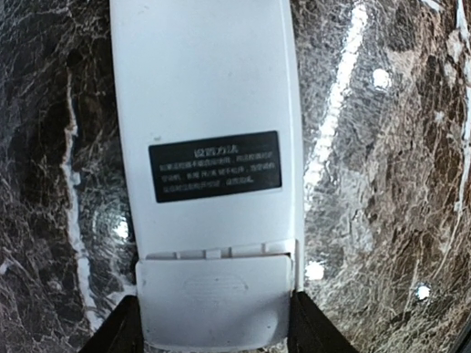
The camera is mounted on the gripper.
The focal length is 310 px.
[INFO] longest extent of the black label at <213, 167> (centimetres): 3.6
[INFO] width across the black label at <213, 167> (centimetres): 1.6
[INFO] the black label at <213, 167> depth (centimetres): 8.8
